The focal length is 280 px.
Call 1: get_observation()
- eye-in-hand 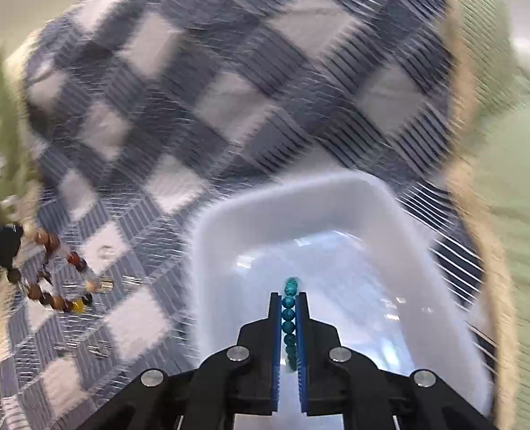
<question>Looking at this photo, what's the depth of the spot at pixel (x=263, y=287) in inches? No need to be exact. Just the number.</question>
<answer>12</answer>
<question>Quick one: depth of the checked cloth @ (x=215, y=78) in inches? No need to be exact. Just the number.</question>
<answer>13</answer>
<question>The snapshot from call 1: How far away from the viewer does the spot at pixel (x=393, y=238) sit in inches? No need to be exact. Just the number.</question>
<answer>10</answer>
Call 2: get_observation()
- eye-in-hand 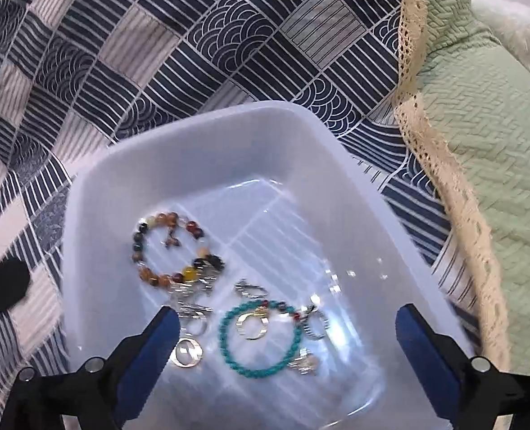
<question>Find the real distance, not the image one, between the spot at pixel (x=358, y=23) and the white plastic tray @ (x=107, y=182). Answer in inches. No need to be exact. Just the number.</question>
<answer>12</answer>
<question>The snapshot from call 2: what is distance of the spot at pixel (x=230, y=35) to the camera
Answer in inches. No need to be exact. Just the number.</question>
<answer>10</answer>
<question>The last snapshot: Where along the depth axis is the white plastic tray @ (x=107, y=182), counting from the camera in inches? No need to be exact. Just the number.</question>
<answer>8</answer>
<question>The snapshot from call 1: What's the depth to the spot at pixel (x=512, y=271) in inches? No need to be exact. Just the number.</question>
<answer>8</answer>
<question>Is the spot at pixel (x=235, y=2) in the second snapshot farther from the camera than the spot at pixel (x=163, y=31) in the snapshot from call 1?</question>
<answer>no</answer>
